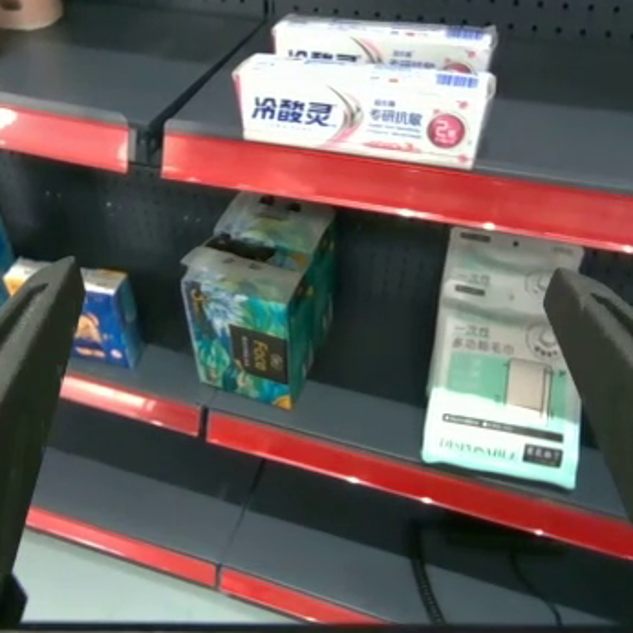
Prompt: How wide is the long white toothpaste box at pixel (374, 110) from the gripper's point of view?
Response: 6.6 cm.

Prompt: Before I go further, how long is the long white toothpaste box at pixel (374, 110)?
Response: 18.9 cm.

